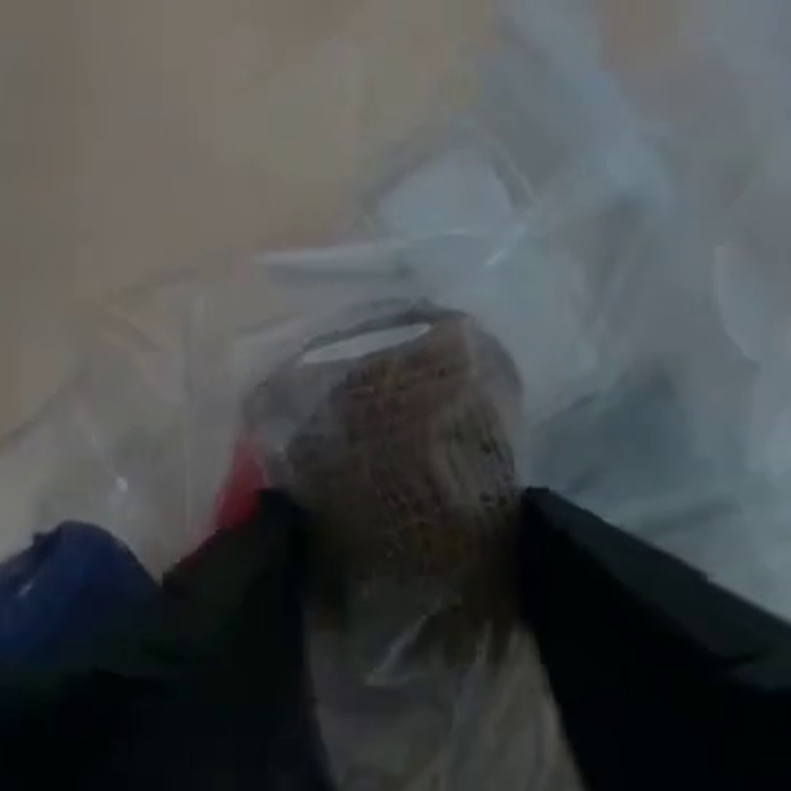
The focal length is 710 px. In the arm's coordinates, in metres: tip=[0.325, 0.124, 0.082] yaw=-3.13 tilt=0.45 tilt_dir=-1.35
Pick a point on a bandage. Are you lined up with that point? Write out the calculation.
Bandage: at (405, 451)
Going straight down, the gripper lands at: (414, 518)
Offset right in the image ≈ -0.001 m
Offset up in the image ≈ 0.010 m
Image right, in the arm's axes = (cos(yaw), sin(yaw)) = (cos(-3.13), sin(-3.13)) = (-1.000, -0.012)
Image up, in the arm's axes = (-sin(yaw), cos(yaw)) = (0.012, -1.000)
Move = offset right × image right + offset up × image up = -0.001 × (-1.000, -0.012) + 0.010 × (0.012, -1.000) = (0.001, -0.010) m
New position = tip + move = (0.325, 0.124) + (0.001, -0.010) = (0.326, 0.114) m
Distance to move = √(0.001² + (-0.010)²) = 0.010 m
Lined up (within 0.02 m)? 0.010 < 0.02, so yes
